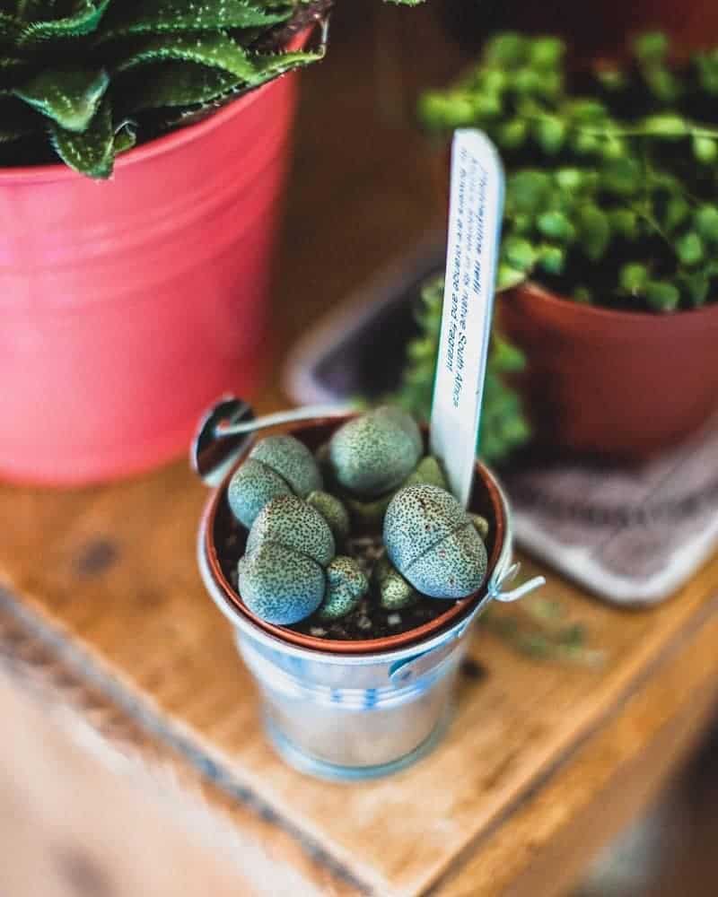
Measured across, the split rock succulent located at (x=296, y=566) comes to 2cm.
Side to side, the width of the terracotta clay pot located at (x=425, y=631) is about 6cm.
The estimated depth of the split rock succulent located at (x=296, y=566) from the camera is 32cm.
The dark green spiky leaf located at (x=193, y=54) and the split rock succulent located at (x=296, y=566) sit about 11cm from each other.
The width of the small galvanized metal bucket located at (x=354, y=684) is 7cm.
